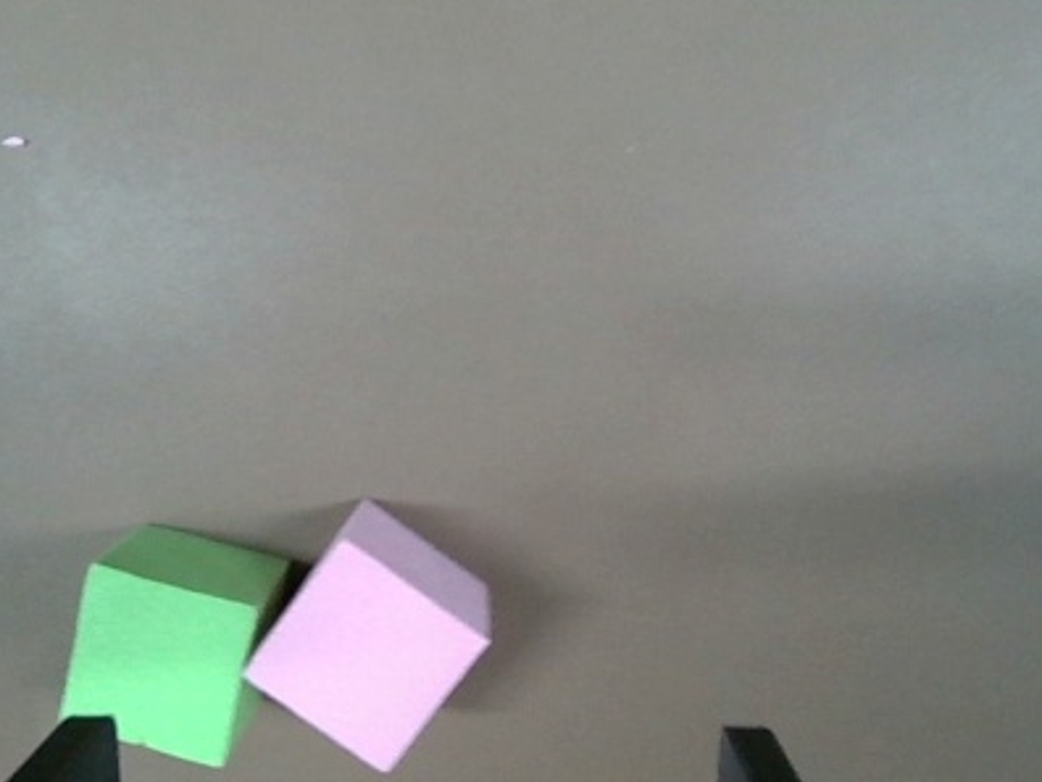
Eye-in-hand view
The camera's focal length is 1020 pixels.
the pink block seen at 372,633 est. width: 6.0 centimetres
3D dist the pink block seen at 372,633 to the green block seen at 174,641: 6.9 centimetres
